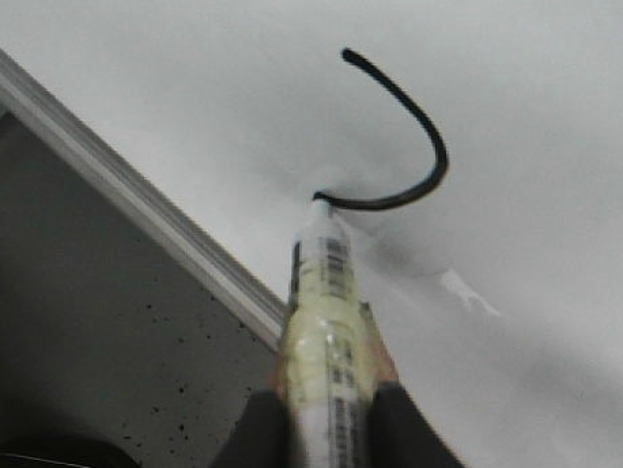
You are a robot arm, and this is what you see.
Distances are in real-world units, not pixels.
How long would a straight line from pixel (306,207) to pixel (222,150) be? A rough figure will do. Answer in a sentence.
The Euclidean distance from pixel (306,207) to pixel (222,150) measures 3 centimetres.
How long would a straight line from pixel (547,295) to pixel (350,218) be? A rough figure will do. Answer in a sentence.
The Euclidean distance from pixel (547,295) to pixel (350,218) measures 5 centimetres.
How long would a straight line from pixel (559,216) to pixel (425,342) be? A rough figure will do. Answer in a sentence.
The Euclidean distance from pixel (559,216) to pixel (425,342) measures 6 centimetres.
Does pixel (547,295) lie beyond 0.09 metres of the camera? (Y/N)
Y
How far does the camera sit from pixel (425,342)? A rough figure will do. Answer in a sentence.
From the viewpoint of this photo, pixel (425,342) is 18 centimetres away.
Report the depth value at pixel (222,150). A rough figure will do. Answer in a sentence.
From the viewpoint of this photo, pixel (222,150) is 20 centimetres away.
